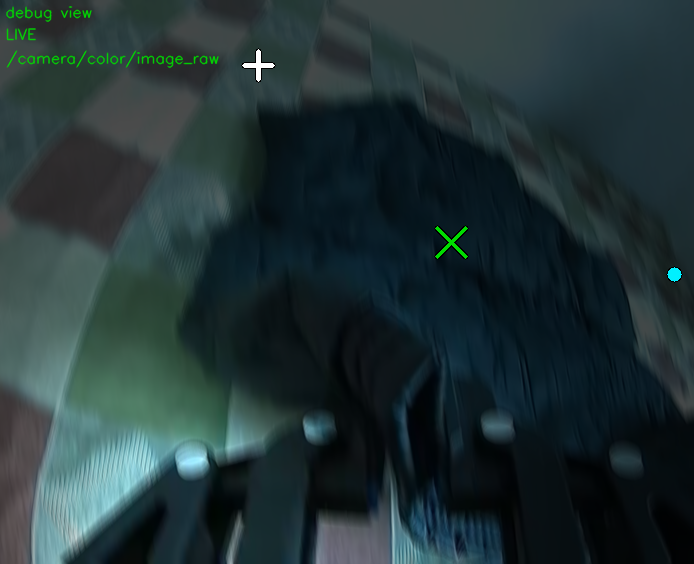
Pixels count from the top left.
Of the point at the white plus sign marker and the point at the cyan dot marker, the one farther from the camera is the point at the cyan dot marker.
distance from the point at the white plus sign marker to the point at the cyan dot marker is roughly 105.6 centimetres
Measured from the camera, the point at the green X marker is 36.2 centimetres away.
